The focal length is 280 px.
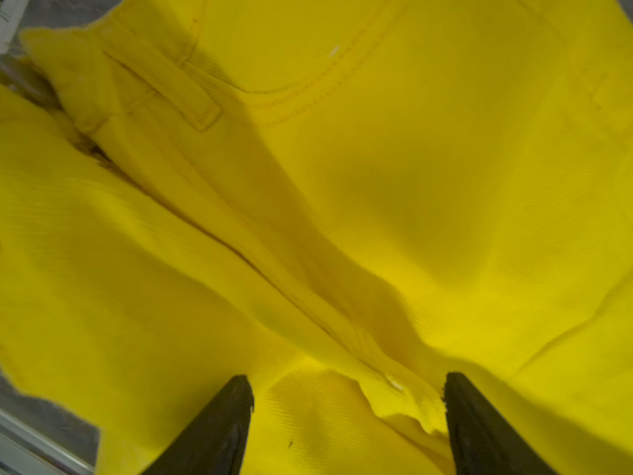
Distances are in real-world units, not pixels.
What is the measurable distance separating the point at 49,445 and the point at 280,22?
0.286 metres

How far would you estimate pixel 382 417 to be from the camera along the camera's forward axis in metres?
0.136

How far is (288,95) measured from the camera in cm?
11.7

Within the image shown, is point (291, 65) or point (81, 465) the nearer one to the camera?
point (291, 65)

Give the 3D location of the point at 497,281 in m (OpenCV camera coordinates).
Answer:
(0.081, 0.018, 0.117)

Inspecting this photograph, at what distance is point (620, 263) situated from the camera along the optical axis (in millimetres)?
109

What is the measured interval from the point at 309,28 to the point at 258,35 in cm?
2.1

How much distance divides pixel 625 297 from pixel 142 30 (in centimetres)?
23.1

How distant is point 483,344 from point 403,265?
0.053 meters

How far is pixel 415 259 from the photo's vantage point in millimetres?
123

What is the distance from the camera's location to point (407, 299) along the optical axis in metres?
0.130

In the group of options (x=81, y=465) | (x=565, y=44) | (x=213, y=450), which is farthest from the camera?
(x=81, y=465)

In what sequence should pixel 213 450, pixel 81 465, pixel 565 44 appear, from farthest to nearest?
pixel 81 465, pixel 565 44, pixel 213 450

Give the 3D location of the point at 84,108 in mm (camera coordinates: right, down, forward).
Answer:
(-84, -44, 107)

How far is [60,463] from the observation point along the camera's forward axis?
8.22 inches

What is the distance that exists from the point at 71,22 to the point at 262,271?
13.7 cm

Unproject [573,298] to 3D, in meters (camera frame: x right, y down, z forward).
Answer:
(0.114, 0.026, 0.113)

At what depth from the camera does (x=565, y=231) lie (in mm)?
110

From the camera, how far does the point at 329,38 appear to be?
11.0cm

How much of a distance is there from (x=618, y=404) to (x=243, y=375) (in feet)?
0.561

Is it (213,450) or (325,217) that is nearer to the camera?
(213,450)

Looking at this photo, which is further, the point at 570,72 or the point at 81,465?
the point at 81,465

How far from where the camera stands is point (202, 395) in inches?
3.88
